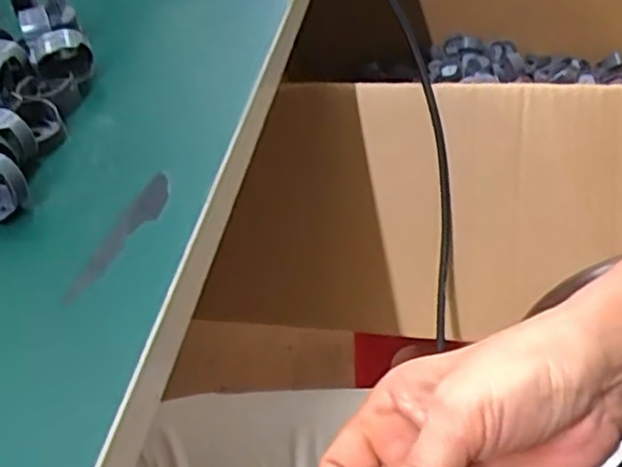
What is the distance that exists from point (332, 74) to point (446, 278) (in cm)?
38.2

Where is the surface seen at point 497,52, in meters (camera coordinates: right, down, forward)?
(0.219, -0.212, 0.795)

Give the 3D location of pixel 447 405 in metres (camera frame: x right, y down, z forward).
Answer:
(0.049, 0.061, 0.247)

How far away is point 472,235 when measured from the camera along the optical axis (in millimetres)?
484

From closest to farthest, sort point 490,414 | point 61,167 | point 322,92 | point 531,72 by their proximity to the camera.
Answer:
point 490,414 → point 61,167 → point 322,92 → point 531,72

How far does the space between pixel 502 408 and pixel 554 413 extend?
0.02 m

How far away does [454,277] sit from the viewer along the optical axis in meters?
0.49

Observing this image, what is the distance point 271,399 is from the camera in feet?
1.65

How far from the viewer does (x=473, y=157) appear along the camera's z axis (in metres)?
0.48

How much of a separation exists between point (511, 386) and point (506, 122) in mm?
265

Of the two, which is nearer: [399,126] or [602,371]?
[602,371]

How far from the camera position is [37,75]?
36.2 centimetres

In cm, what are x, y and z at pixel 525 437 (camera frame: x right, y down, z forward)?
(7.6, 7.2, 24.6)

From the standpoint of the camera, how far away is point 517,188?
18.60 inches

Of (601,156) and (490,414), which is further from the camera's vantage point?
(601,156)

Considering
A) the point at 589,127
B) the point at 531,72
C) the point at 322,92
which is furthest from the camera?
the point at 531,72

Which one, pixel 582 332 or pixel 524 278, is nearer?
pixel 582 332

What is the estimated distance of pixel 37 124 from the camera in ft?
1.11

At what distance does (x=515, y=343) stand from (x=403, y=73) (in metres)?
0.66

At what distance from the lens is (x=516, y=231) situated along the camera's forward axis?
1.576 ft

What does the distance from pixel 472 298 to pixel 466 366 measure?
0.24 meters

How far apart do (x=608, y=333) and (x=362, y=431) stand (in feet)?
0.34

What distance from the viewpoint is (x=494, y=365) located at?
0.26m
